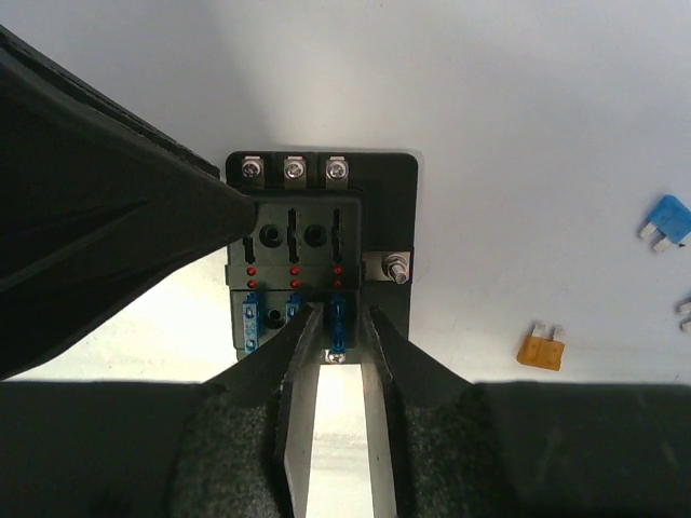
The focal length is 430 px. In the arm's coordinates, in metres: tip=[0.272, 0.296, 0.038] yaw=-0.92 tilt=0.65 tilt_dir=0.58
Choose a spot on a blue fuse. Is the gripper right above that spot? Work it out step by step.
Blue fuse: pixel (671, 216)
Going straight down, the gripper lands at: (332, 311)
Gap right in the image ~ 0.139 m
Gap up in the image ~ 0.030 m
Image right, in the arm's axes = (cos(yaw), sin(yaw)) = (cos(-0.92), sin(-0.92)) = (0.606, -0.796)
Image up, in the arm's axes = (-sin(yaw), cos(yaw)) = (0.796, 0.606)
Move = gap right * image right + gap up * image up = 0.139 * (0.606, -0.796) + 0.030 * (0.796, 0.606) = (0.108, -0.092) m
Goal = tip + move = (0.272, 0.296) + (0.108, -0.092) = (0.380, 0.204) m
Length of the move = sqrt(0.108**2 + (-0.092)**2) = 0.142 m
Lined up (within 0.02 m)? 0.142 >= 0.02, so no
